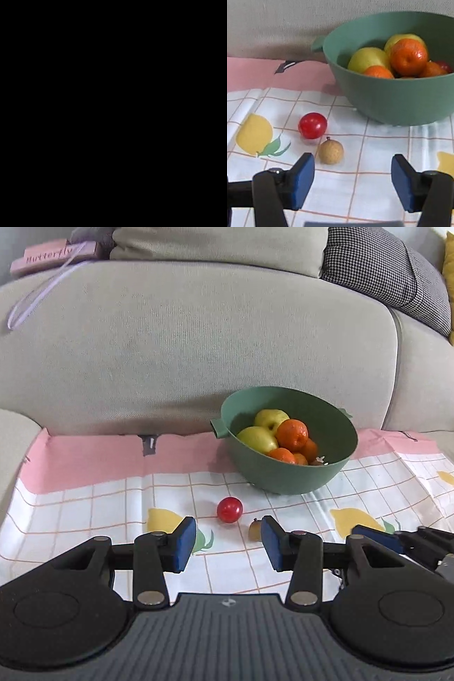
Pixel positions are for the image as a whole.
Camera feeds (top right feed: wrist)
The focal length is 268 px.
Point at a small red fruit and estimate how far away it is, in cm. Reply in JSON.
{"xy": [313, 125], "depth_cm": 28.8}
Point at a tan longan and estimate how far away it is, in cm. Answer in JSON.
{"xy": [330, 151], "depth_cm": 25.9}
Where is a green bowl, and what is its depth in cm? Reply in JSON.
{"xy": [403, 102], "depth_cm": 24.9}
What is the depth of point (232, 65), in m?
0.48
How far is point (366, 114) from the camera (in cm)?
29.5
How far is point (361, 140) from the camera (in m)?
0.29
